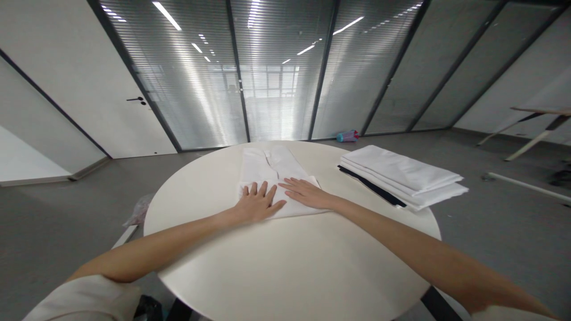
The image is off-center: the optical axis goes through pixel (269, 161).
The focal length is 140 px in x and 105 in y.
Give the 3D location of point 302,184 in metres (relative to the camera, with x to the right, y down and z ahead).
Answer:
(0.102, 0.095, 0.431)

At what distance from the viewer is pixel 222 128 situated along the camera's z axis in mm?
5445

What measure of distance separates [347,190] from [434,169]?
0.21m

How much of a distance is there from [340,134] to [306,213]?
2525 mm

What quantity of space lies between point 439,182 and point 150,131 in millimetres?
2666

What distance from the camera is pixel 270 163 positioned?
0.57 m

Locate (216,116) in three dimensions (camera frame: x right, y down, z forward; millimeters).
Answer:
(-1811, -1993, 4835)

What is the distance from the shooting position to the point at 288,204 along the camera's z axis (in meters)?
0.35

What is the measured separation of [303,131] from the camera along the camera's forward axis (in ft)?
9.62

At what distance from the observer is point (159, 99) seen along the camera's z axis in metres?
3.53

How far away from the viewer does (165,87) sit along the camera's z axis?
338.4 centimetres

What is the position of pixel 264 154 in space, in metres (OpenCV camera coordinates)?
(-0.022, -0.035, 0.634)

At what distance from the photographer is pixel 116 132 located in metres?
1.92

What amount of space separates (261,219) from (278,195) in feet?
0.32

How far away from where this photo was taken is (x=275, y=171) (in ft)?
1.68

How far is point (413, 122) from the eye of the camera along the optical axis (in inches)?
121.11
